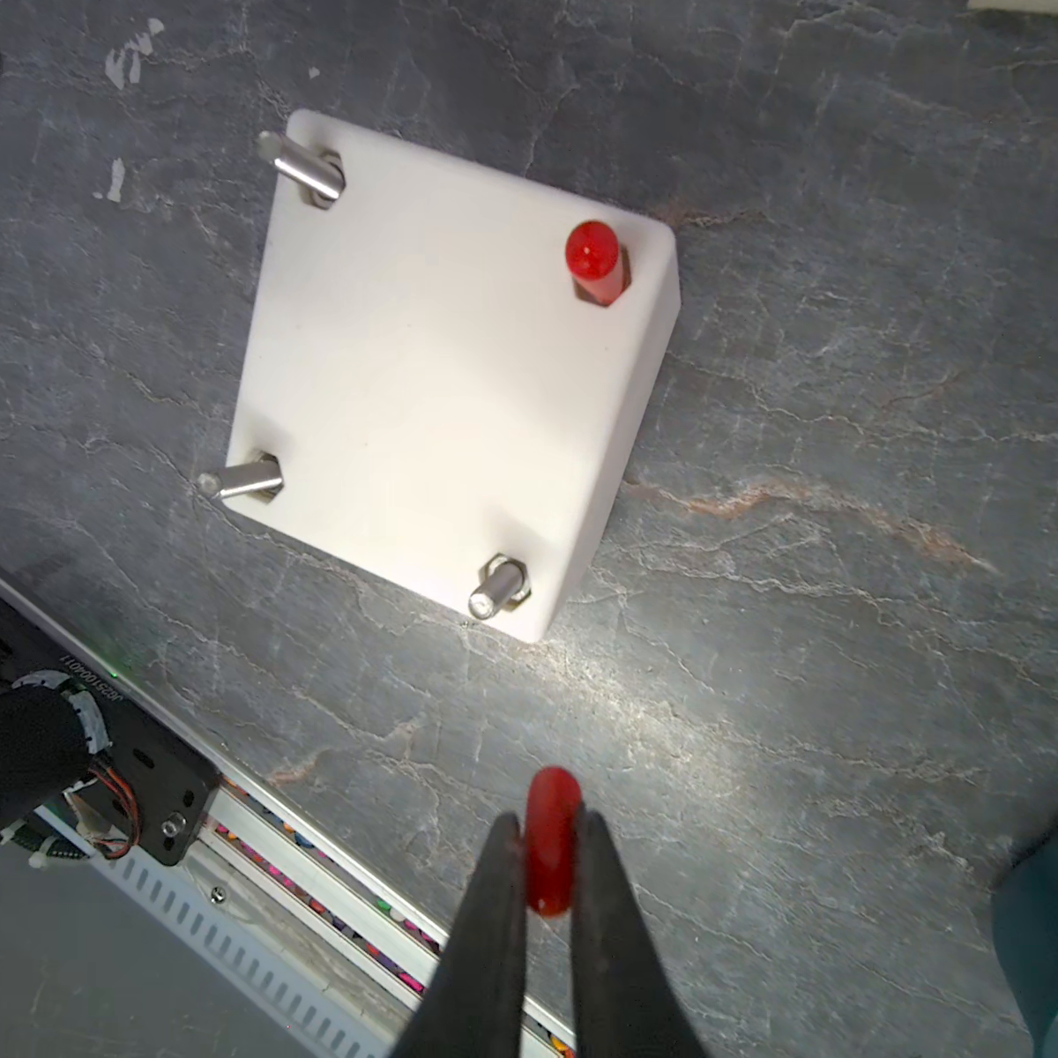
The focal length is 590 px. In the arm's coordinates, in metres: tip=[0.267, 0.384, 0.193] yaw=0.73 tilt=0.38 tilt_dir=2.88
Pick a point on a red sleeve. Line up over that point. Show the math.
Red sleeve: pixel (554, 851)
Where the gripper would land: (545, 853)
Error right in the picture ≈ 0.003 m
Error up in the picture ≈ 0.003 m
Picture right, in the arm's axes = (cos(yaw), sin(yaw)) = (cos(0.73), sin(0.73)) = (0.745, 0.667)
Picture up, in the arm's axes = (-sin(yaw), cos(yaw)) = (-0.667, 0.745)
Move = error right × picture right + error up × picture up = 0.003 × (0.745, 0.667) + 0.003 × (-0.667, 0.745) = (0.000, 0.004) m
Target = tip + move = (0.267, 0.384) + (0.000, 0.004) = (0.267, 0.388) m
Distance to move = √(0.000² + 0.004²) = 0.004 m
Already lined up (within 0.02 m)? 0.004 < 0.02, so yes
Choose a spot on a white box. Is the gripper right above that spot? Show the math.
White box: pixel (442, 383)
Where the gripper would land: (545, 853)
Error right in the picture ≈ -0.044 m
Error up in the picture ≈ 0.073 m
Picture right, in the arm's axes = (cos(yaw), sin(yaw)) = (cos(0.73), sin(0.73)) = (0.745, 0.667)
Picture up, in the arm's axes = (-sin(yaw), cos(yaw)) = (-0.667, 0.745)
Move = error right × picture right + error up × picture up = -0.044 × (0.745, 0.667) + 0.073 × (-0.667, 0.745) = (-0.081, 0.025) m
Target = tip + move = (0.267, 0.384) + (-0.081, 0.025) = (0.186, 0.409) m
Distance to move = √((-0.081)² + 0.025²) = 0.085 m
Lined up (within 0.02 m)? 0.085 ≥ 0.02, so no
